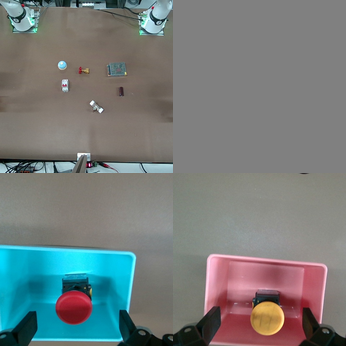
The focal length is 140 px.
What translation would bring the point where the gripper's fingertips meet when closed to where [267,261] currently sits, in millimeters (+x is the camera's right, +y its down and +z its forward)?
(7, -58, 16)

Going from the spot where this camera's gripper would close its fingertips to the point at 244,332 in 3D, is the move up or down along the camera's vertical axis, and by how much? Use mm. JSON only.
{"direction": "down", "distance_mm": 43}

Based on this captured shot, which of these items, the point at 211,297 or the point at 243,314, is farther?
the point at 243,314

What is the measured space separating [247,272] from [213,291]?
0.071 m

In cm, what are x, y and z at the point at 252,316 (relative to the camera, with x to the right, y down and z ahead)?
(-0.8, 6.4, 15.8)

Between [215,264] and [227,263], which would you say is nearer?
[215,264]

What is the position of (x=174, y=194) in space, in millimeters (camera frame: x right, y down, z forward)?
(-138, -106, 240)

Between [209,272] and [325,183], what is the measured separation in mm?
233

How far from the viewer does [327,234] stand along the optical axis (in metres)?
0.232

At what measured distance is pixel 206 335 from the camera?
0.403ft

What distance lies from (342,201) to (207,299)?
260mm

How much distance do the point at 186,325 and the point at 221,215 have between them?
0.639 ft

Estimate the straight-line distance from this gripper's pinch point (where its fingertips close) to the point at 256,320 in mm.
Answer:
13

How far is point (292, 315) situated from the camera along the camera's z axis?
23.9cm

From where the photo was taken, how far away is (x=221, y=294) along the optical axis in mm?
215

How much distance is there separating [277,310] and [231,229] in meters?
0.151

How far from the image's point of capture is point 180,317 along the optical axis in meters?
0.248

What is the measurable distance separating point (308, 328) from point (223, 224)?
19.8 centimetres

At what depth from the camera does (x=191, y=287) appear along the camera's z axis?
245mm

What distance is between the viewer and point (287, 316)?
240 millimetres

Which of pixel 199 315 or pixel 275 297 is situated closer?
pixel 275 297

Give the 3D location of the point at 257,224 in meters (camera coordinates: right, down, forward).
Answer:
(-0.004, -0.058, 0.237)

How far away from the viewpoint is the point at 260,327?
156mm

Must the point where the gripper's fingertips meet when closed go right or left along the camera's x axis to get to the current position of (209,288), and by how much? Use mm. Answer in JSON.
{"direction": "left", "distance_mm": 64}

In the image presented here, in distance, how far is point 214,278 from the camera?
0.184m
